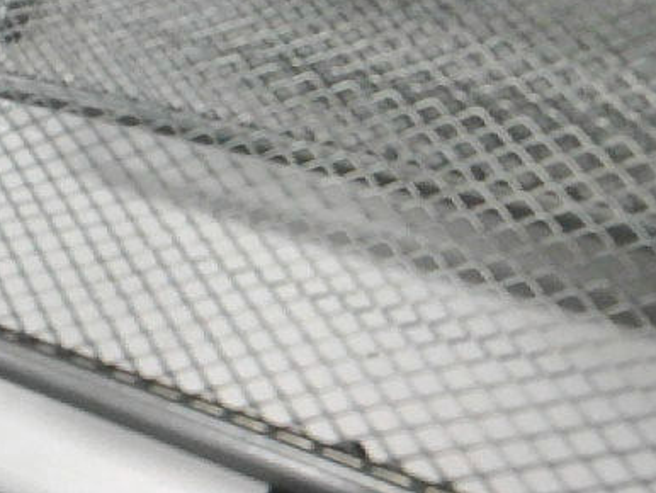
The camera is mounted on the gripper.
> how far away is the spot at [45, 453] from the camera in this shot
about 21.4 cm
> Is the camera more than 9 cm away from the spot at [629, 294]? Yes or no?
yes
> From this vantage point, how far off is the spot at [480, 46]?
about 22.1 cm
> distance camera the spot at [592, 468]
about 18.3 cm
